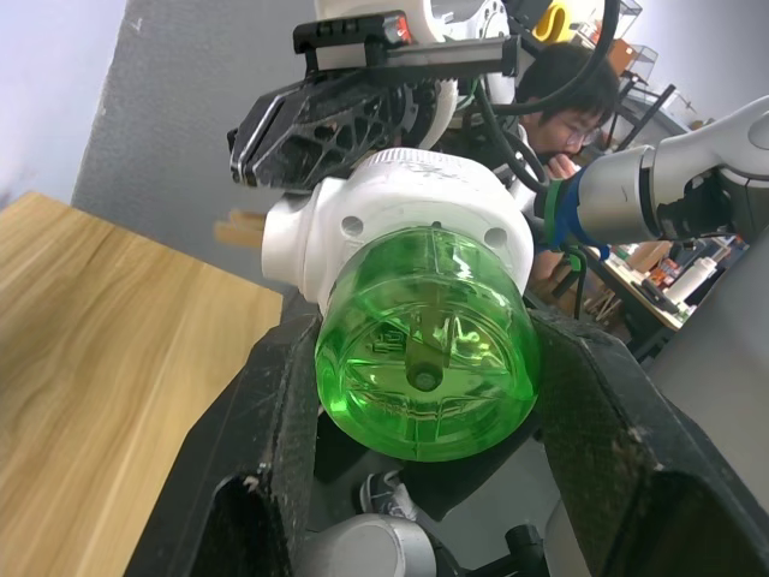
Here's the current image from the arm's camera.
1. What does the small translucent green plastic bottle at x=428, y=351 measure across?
0.041 m
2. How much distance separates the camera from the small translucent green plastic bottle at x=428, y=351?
0.087 m
